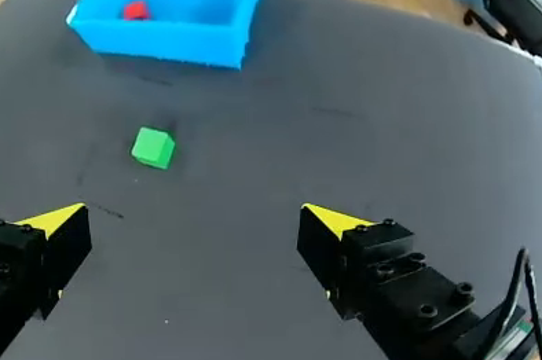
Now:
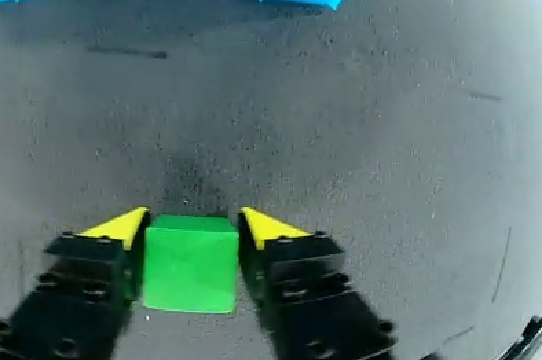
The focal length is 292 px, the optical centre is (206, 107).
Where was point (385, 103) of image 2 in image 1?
[255, 108]
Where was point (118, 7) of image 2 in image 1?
[156, 63]
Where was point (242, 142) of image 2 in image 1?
[189, 115]
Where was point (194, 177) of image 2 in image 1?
[169, 126]
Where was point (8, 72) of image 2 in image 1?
[108, 83]
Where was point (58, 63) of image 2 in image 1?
[130, 82]
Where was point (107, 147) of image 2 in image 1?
[142, 113]
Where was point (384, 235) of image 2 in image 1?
[244, 164]
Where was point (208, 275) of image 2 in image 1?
[160, 146]
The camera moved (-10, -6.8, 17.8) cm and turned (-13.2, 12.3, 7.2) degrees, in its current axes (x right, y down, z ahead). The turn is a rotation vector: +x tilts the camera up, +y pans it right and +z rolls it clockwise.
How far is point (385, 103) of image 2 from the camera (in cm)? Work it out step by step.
Same point in image 1: (255, 108)
Lens distortion: too large to triangulate
Estimated depth: about 11.5 cm
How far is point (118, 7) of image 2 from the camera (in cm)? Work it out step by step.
Same point in image 1: (156, 63)
Lens distortion: too large to triangulate
Estimated depth: about 12.8 cm
